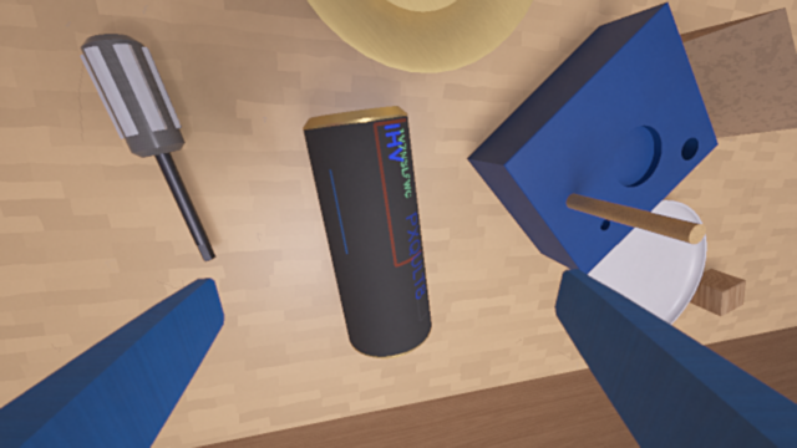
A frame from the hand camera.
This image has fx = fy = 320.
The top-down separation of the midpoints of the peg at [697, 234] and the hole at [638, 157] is 5 centimetres.
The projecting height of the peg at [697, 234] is 7 centimetres.
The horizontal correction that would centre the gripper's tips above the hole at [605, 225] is 16 centimetres.
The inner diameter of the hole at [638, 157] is 4 centimetres.
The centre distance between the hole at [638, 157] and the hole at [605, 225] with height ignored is 4 centimetres.
